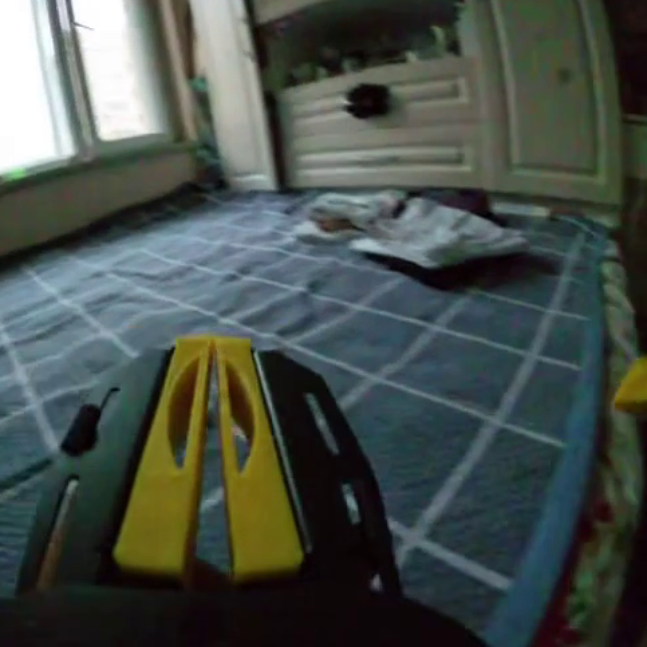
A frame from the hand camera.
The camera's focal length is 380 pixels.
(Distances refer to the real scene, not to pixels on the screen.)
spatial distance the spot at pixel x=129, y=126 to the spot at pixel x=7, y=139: 0.7 m
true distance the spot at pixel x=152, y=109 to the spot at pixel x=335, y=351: 2.1 m
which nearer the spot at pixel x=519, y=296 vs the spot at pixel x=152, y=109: The spot at pixel x=519, y=296
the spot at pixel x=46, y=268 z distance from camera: 1.1 m
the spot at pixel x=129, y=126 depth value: 1.8 m
